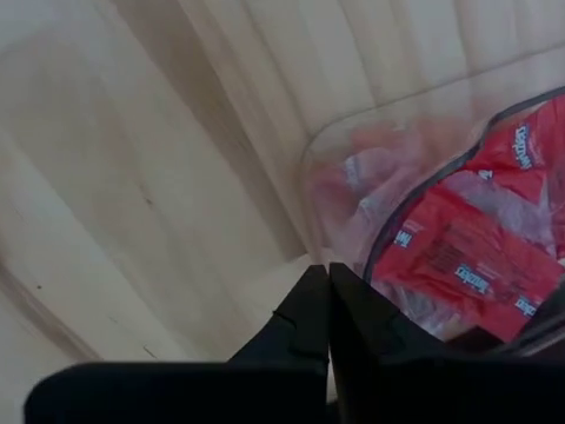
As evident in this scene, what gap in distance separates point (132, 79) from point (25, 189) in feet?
0.236

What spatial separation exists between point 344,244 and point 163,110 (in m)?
0.118

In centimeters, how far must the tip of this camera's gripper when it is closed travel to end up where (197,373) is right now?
7.6

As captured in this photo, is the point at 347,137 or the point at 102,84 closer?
the point at 102,84

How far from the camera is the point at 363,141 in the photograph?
0.201 m

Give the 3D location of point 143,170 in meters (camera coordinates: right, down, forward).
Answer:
(-0.067, -0.020, 0.184)

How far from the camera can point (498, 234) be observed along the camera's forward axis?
0.204m

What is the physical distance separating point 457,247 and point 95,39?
198 mm

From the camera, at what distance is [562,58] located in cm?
20.5

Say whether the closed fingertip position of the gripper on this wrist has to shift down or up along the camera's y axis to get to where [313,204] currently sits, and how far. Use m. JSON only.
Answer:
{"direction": "up", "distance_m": 0.024}

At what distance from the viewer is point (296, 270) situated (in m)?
0.221

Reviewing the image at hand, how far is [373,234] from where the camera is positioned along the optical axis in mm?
208

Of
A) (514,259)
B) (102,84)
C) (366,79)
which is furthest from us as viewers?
(514,259)

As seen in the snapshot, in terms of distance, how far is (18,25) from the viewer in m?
0.153

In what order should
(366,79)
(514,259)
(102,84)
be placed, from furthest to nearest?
(514,259) → (366,79) → (102,84)

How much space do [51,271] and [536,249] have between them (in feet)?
0.856

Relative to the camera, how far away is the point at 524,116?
21.1 centimetres

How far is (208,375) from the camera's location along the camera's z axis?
0.036 meters

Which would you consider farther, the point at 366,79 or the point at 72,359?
the point at 72,359

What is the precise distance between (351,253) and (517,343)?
14.2 cm

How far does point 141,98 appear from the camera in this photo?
0.172m

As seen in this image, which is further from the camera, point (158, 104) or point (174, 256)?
point (174, 256)

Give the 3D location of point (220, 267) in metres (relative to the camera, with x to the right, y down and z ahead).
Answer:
(-0.034, 0.031, 0.211)

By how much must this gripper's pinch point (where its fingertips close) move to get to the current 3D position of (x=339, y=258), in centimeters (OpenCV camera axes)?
(2.2, 0.7, 11.0)

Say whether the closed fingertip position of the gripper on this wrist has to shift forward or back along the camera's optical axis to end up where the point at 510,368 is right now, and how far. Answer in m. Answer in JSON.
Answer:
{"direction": "back", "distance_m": 0.074}

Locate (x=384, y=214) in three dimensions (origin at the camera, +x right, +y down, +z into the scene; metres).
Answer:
(0.054, 0.002, 0.205)

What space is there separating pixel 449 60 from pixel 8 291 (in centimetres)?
25.3
